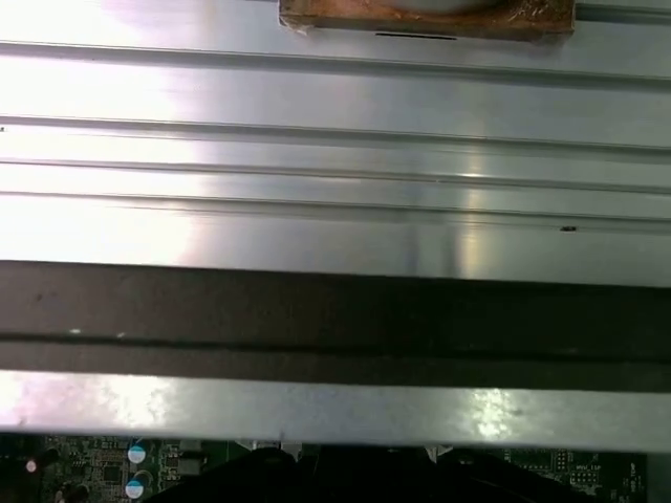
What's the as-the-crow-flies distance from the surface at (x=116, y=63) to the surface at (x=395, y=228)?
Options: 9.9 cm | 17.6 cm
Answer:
17.6 cm
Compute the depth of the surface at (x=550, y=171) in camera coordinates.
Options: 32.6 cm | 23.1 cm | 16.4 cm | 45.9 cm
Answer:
23.1 cm
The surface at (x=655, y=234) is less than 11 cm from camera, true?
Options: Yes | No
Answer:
No
